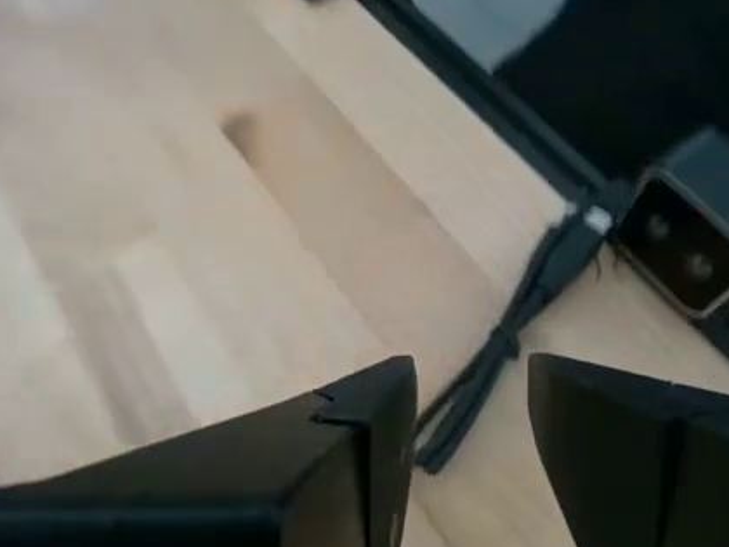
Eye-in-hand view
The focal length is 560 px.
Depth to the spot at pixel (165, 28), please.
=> 323mm.
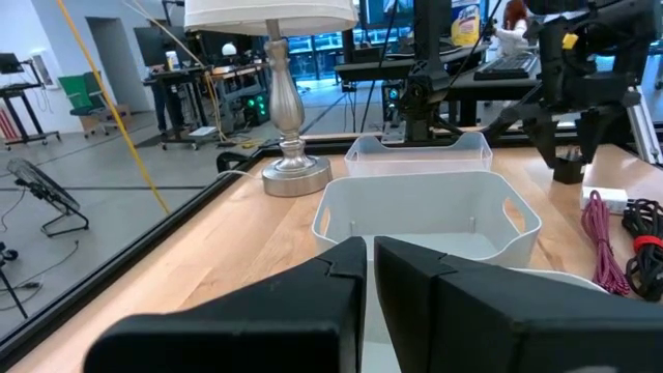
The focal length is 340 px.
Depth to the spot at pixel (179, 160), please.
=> 3797mm.
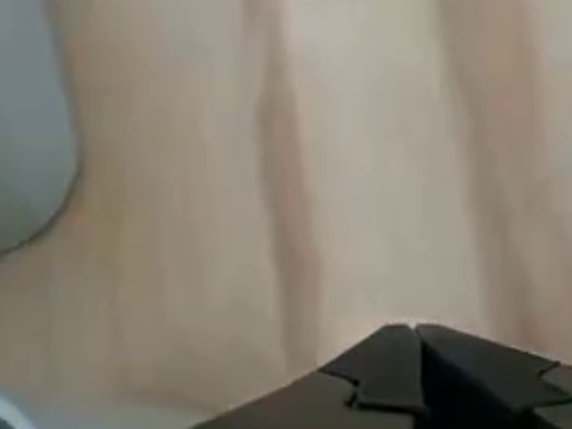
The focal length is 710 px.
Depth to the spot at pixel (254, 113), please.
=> 195mm.
